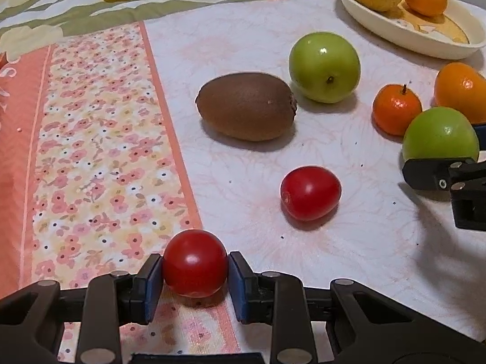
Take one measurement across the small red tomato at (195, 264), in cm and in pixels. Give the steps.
Actual size: about 3.2 cm
Opposite edges: (195, 229), (195, 299)
Apparent size = 299 - 229 = 70 px
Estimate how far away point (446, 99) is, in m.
0.20
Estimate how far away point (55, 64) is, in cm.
31.8
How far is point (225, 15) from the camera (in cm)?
33.5
